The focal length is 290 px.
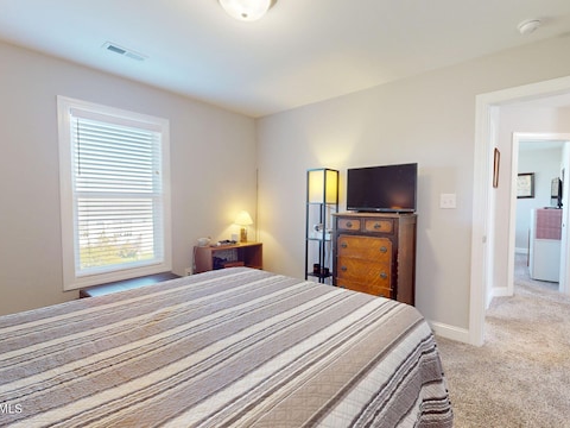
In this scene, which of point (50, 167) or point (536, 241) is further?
point (536, 241)

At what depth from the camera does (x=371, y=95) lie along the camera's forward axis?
3.01 metres

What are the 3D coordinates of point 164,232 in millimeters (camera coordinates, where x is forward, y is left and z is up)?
(3434, 1318, -205)

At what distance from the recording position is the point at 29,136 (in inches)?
103

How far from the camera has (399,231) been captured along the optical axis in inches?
94.9

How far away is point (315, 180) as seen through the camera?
3417mm

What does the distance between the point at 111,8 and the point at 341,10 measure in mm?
1472

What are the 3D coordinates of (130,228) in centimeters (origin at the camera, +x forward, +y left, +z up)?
(325, 159, -15)

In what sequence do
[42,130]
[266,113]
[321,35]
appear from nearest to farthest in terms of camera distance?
[321,35] → [42,130] → [266,113]

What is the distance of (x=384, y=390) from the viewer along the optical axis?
0.91 metres

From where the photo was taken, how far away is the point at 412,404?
102 cm

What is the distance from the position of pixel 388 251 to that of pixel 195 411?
206 cm

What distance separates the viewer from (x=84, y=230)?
2947 millimetres

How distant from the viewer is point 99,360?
3.27 feet

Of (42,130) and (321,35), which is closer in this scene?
(321,35)

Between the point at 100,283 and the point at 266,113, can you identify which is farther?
the point at 266,113

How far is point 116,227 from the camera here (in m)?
3.16

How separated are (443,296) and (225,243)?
2.52m

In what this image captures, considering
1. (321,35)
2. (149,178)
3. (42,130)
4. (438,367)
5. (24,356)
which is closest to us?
(24,356)

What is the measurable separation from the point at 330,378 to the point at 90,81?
327 centimetres

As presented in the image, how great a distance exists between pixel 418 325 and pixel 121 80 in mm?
3368

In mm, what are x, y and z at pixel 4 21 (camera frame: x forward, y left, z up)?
(2212, 1904, 1316)

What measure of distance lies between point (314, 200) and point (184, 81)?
1826 mm
